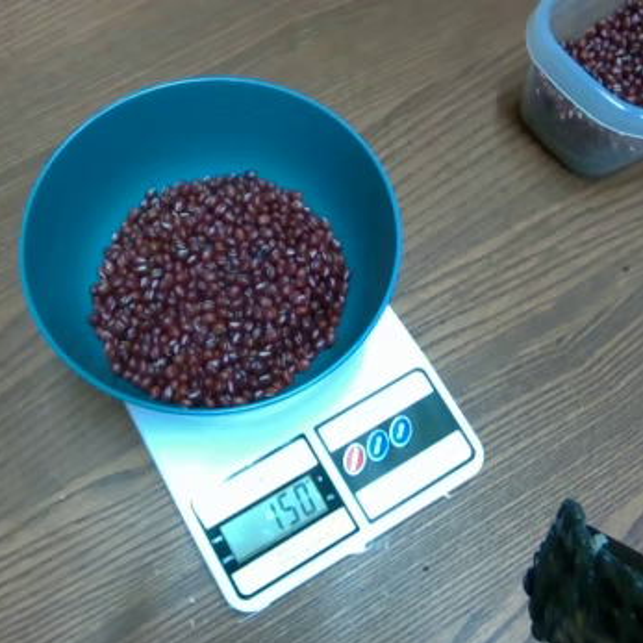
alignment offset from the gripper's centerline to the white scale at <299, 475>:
0.8 in right, then 5.0 in down
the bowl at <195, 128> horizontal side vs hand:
left
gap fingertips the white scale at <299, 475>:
8.5 in
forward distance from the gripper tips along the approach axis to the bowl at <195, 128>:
10.2 in
